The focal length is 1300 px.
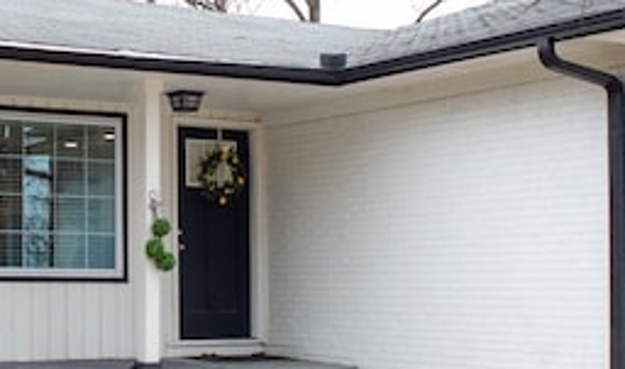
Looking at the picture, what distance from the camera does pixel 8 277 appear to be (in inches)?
416

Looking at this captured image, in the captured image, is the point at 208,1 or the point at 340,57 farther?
the point at 208,1

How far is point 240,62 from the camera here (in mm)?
10040

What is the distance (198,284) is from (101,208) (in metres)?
1.16

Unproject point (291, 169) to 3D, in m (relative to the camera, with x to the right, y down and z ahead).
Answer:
(-0.19, -0.13, 11.83)

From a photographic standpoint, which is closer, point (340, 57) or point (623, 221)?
point (623, 221)

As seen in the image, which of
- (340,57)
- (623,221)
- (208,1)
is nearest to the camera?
(623,221)

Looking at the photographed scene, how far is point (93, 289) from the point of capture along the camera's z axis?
11.1 metres

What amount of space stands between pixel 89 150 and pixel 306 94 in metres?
1.94

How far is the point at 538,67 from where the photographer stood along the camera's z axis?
30.8ft

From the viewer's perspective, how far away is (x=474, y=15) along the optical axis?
1118 centimetres

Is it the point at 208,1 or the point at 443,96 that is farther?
the point at 208,1

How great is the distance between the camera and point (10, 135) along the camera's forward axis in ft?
35.3

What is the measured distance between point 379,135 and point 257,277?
2005 millimetres

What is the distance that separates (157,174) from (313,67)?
1.55 m

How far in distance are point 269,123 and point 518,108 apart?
3.15m

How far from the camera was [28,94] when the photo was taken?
10.7 metres

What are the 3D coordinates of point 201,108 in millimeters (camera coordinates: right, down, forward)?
(-994, -675, 11566)

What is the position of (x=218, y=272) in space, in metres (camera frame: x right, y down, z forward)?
(-0.86, 0.80, 11.76)

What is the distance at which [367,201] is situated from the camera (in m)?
10.9

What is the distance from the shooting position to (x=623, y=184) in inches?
344

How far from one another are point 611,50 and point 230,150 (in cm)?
408

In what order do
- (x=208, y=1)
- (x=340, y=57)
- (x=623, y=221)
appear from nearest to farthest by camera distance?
(x=623, y=221), (x=340, y=57), (x=208, y=1)
